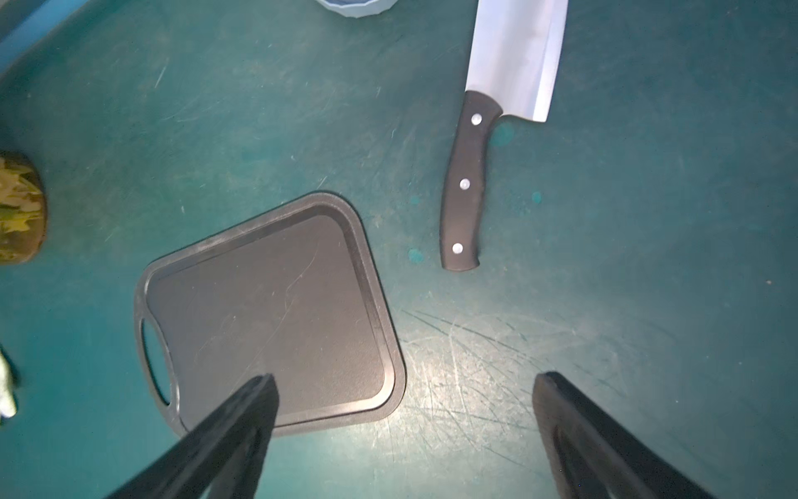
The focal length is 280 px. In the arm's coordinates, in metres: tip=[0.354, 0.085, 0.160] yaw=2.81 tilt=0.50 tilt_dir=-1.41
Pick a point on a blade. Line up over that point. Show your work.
Blade: pixel (519, 28)
Where the gripper would land: (447, 303)
Offset right in the image ≈ 0.054 m
Offset up in the image ≈ 0.203 m
Image right, in the arm's axes = (cos(yaw), sin(yaw)) = (cos(2.81), sin(2.81)) = (-0.946, 0.326)
Image up, in the arm's axes = (-sin(yaw), cos(yaw)) = (-0.326, -0.946)
Move = offset right · image right + offset up · image up = 0.054 · (-0.946, 0.326) + 0.203 · (-0.326, -0.946) = (-0.117, -0.174) m
New position = tip + move = (0.354, 0.085) + (-0.117, -0.174) = (0.237, -0.089) m
Distance to move = √((-0.117)² + (-0.174)²) = 0.210 m
Lined up before moving (within 0.02 m)? 0.210 ≥ 0.02, so no
